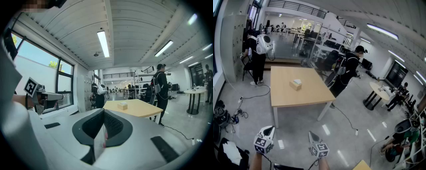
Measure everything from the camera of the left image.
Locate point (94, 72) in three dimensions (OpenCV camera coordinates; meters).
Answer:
(-1.062, -1.117, 4.679)

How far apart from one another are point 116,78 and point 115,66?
2.143m

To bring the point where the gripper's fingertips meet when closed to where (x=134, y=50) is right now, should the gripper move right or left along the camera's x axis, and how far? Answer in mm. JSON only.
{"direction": "right", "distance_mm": 1344}

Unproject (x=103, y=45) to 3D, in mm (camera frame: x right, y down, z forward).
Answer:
(-67, -1226, 1353)

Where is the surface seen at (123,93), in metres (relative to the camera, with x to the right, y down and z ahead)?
(1.937, 0.921, 5.164)

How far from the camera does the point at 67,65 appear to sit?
2.087 meters

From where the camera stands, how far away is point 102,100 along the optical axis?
1854 millimetres

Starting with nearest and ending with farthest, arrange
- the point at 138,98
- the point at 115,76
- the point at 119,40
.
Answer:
the point at 119,40
the point at 138,98
the point at 115,76

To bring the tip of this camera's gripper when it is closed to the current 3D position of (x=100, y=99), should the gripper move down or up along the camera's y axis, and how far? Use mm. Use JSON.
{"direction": "down", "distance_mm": 491}

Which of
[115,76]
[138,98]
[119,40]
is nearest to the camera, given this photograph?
[119,40]

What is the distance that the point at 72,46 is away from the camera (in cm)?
147.4

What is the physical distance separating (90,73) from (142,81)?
3.659 m

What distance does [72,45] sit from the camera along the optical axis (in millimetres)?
1430

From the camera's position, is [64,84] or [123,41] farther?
[64,84]

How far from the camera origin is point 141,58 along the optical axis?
8.148 feet

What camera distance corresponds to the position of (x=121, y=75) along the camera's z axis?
17.124ft

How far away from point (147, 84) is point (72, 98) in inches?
268.64

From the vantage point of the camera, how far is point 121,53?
2.251 m

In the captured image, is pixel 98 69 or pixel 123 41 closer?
pixel 123 41

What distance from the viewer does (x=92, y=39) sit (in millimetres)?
1333

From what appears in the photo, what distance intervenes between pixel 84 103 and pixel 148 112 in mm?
2318

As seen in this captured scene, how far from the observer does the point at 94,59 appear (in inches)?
105.95

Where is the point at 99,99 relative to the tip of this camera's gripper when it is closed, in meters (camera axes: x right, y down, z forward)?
(-0.221, 0.502, 1.713)

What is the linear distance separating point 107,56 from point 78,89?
2017 millimetres

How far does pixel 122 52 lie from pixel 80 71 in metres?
2.478

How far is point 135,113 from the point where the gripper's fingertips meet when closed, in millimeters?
772

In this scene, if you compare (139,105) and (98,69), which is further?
(98,69)
